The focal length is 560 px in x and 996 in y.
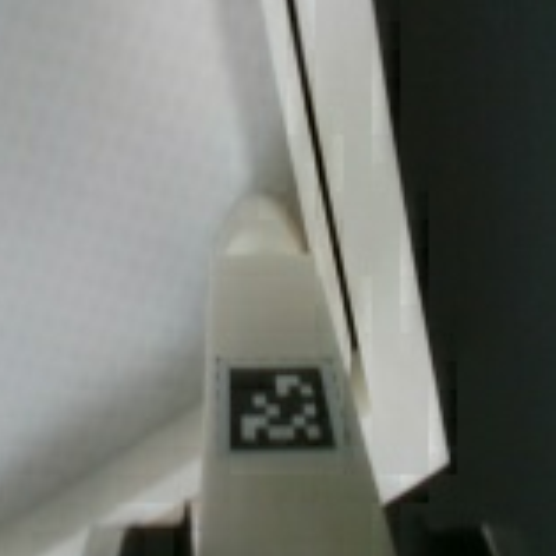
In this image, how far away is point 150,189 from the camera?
0.192 m

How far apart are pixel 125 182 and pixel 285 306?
0.288 ft

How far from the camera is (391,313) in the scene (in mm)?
173

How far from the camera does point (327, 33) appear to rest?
0.158 meters

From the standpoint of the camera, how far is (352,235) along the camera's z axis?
0.554 ft

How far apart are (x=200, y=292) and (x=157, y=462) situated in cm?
3.6

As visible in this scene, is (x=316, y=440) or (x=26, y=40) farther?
(x=26, y=40)

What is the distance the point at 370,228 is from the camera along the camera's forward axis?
16.8cm

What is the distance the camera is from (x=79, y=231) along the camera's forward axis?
19.5 cm

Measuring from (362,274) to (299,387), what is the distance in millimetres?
68

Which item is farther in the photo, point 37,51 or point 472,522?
point 472,522

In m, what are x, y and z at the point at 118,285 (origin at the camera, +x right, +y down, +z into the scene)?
(-0.057, 0.001, 0.198)

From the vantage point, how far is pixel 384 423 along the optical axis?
7.09 inches

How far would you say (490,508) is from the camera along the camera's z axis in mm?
217

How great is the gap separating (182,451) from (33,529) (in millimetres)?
60

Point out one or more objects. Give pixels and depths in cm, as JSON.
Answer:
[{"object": "held leg", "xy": [295, 465], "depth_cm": 9.4}]

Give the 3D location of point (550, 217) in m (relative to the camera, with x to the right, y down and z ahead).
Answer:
(0.094, -0.012, 0.197)

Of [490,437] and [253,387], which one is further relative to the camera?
[490,437]
